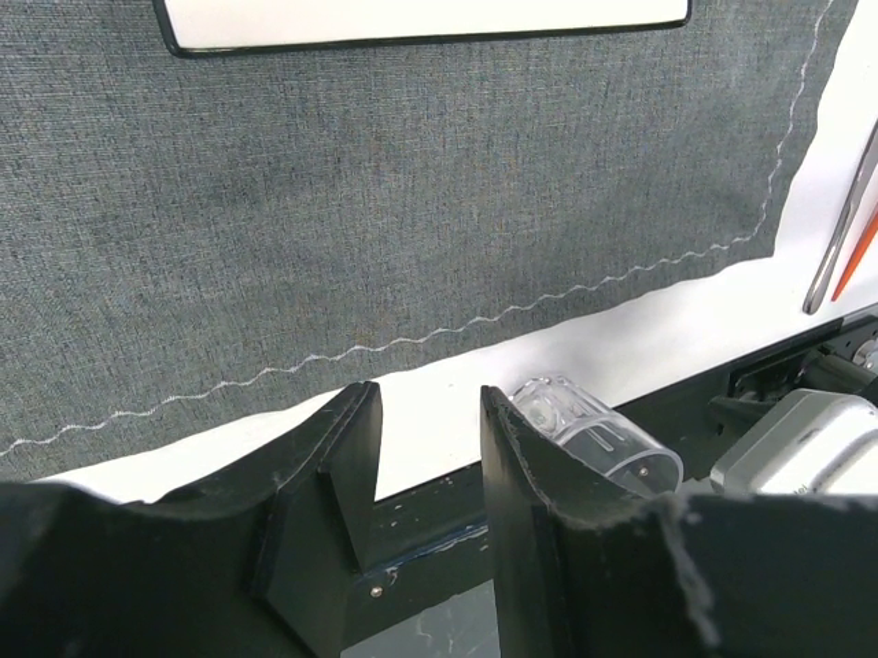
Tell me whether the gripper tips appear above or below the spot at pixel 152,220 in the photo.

In the photo, the gripper tips are below the spot at pixel 152,220.

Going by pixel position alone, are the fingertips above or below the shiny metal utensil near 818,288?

The fingertips appear below the shiny metal utensil near 818,288 in the image.

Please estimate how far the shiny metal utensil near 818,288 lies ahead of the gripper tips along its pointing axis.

It's 8.9in.

